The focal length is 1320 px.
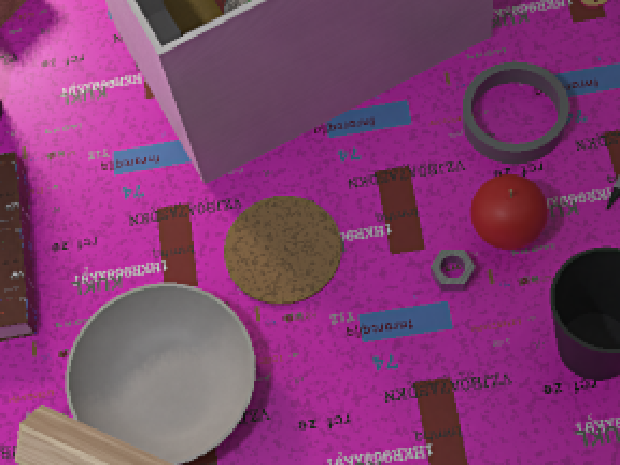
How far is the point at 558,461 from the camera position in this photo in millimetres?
1072

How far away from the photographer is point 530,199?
1.11m

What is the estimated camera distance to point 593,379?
1.10m

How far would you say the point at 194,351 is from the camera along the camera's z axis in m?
1.13

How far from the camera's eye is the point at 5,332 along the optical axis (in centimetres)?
114.9

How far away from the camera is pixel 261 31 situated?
3.449 ft

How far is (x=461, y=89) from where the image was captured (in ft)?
4.02
